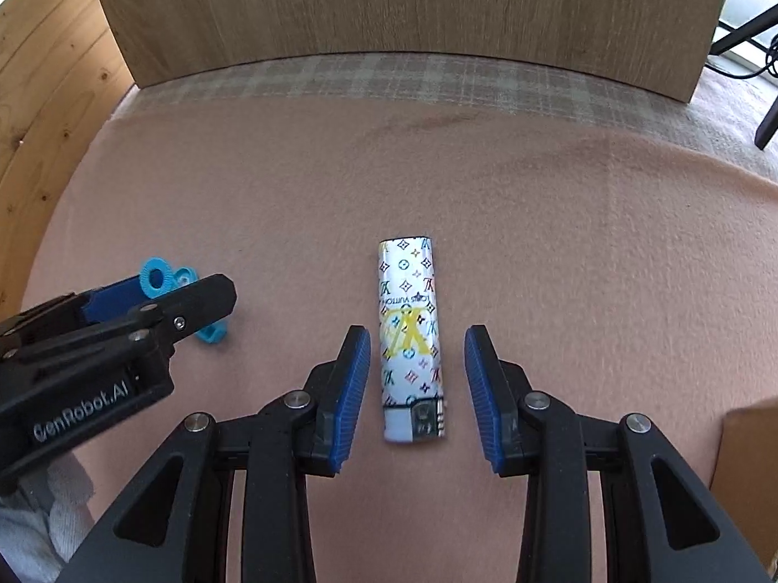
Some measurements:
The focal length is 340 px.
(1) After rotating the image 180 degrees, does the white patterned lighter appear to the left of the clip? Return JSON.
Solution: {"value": "yes"}
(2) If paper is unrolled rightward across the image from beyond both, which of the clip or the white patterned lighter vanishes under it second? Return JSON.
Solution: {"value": "the white patterned lighter"}
